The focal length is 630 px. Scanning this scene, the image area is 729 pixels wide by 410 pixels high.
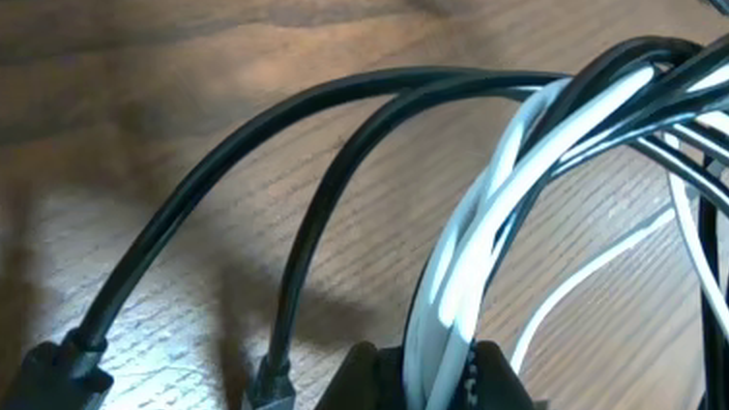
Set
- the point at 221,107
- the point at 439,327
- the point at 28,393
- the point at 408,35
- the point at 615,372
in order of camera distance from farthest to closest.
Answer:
the point at 615,372 → the point at 408,35 → the point at 221,107 → the point at 28,393 → the point at 439,327

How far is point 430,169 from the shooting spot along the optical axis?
0.624ft

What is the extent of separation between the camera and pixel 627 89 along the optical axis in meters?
0.09

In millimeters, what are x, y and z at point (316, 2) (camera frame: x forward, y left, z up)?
(164, 12, 53)

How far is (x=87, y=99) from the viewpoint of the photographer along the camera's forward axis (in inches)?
5.33

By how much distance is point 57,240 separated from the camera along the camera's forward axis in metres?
0.13

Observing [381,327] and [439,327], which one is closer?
[439,327]

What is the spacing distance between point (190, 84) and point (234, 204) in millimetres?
30

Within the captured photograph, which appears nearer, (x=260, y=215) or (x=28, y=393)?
(x=28, y=393)

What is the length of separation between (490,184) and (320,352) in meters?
0.10

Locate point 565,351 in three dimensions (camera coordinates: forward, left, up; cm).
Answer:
(23.3, -7.6, -5.4)

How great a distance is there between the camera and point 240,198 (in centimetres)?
15.6

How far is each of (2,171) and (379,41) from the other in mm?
97

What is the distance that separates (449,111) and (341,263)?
0.06m

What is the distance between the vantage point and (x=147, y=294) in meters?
0.14

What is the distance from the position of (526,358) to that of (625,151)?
3.78 inches

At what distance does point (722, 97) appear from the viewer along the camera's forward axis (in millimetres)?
95

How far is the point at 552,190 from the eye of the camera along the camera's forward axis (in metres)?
0.22

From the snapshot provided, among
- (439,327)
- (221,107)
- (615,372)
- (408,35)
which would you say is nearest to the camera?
(439,327)

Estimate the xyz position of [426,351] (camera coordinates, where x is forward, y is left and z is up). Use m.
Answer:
(0.081, -0.008, -0.018)

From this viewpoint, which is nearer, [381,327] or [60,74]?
[60,74]

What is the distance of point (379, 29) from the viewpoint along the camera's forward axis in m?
0.18
